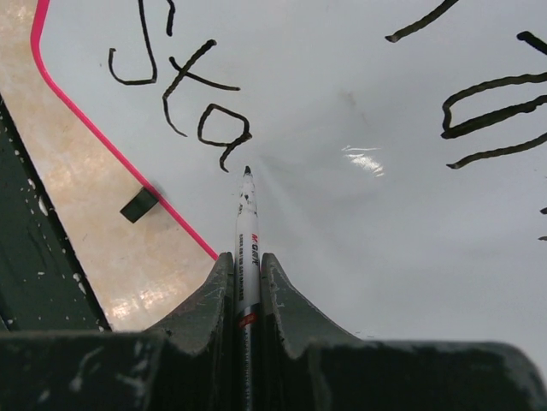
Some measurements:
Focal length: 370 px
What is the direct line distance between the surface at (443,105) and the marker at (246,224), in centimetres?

8.9 centimeters.

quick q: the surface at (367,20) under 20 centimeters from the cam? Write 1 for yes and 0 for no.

1

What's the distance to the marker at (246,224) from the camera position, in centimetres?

15.2 centimeters.

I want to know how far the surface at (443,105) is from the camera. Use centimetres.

14.3 centimeters.

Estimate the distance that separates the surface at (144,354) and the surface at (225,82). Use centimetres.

16.4 centimeters.

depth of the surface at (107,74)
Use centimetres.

20.8 centimeters.

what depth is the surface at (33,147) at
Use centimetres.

26.2 centimeters.

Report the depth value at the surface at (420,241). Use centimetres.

18.2 centimeters.

